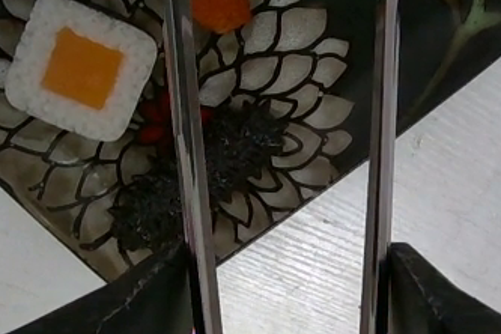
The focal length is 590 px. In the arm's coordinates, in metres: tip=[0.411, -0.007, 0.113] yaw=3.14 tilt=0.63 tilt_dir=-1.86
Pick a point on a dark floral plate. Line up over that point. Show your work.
Dark floral plate: at (286, 92)
Where the gripper would land: (256, 173)
Offset right in the picture ≈ 0.013 m
Offset up in the picture ≈ 0.030 m
Picture right, in the arm's axes = (cos(yaw), sin(yaw)) = (cos(3.14), sin(3.14)) = (-1.000, 0.002)
Picture up, in the arm's axes = (-sin(yaw), cos(yaw)) = (-0.002, -1.000)
Move = offset right * picture right + offset up * picture up = 0.013 * (-1.000, 0.002) + 0.030 * (-0.002, -1.000) = (-0.013, -0.030) m
New position = tip + move = (0.411, -0.007) + (-0.013, -0.030) = (0.398, -0.037) m
Length of the move = sqrt((-0.013)^2 + (-0.030)^2) = 0.033 m
Already lined up (within 0.02 m)? 0.033 >= 0.02, so no
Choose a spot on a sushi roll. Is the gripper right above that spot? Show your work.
Sushi roll: at (83, 65)
Where the gripper would land: (256, 173)
Offset right in the picture ≈ -0.057 m
Offset up in the picture ≈ 0.043 m
Picture right, in the arm's axes = (cos(yaw), sin(yaw)) = (cos(3.14), sin(3.14)) = (-1.000, 0.002)
Picture up, in the arm's axes = (-sin(yaw), cos(yaw)) = (-0.002, -1.000)
Move = offset right * picture right + offset up * picture up = -0.057 * (-1.000, 0.002) + 0.043 * (-0.002, -1.000) = (0.057, -0.043) m
New position = tip + move = (0.411, -0.007) + (0.057, -0.043) = (0.468, -0.050) m
Length of the move = sqrt(0.057^2 + (-0.043)^2) = 0.071 m
Lined up (within 0.02 m)? 0.071 >= 0.02, so no
